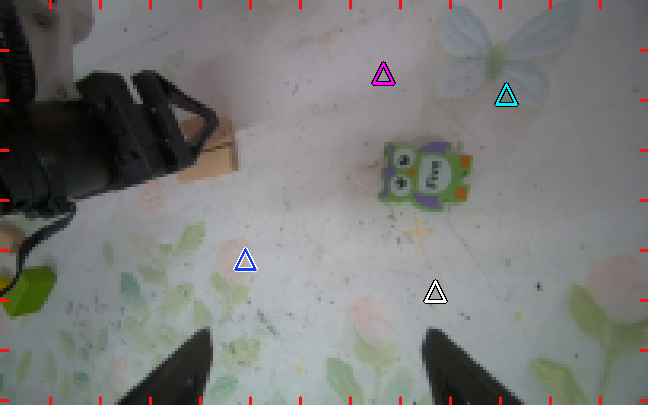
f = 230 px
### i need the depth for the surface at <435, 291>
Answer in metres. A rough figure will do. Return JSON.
{"answer_m": 0.20}

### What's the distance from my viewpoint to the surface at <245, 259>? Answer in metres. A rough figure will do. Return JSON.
{"answer_m": 0.25}

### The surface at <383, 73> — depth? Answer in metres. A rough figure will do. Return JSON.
{"answer_m": 0.22}

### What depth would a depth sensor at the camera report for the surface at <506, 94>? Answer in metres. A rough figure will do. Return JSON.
{"answer_m": 0.19}

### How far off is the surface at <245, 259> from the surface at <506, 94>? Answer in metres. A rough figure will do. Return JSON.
{"answer_m": 0.29}

